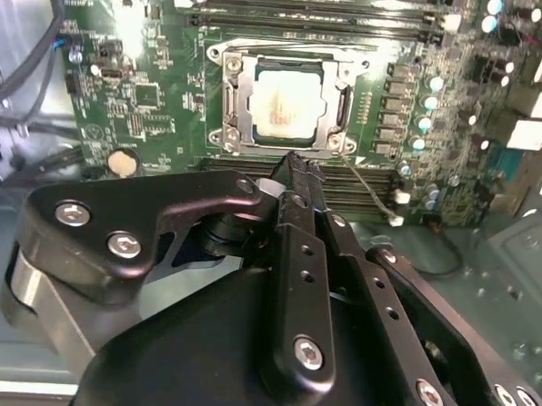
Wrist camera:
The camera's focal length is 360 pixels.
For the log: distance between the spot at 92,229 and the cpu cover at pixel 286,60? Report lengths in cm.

18.0 cm.

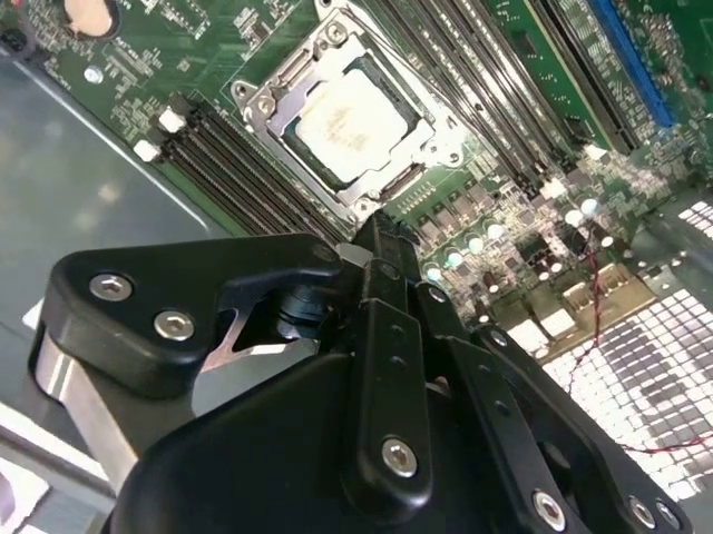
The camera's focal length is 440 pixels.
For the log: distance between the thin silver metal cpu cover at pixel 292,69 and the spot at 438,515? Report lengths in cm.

18.8 cm.

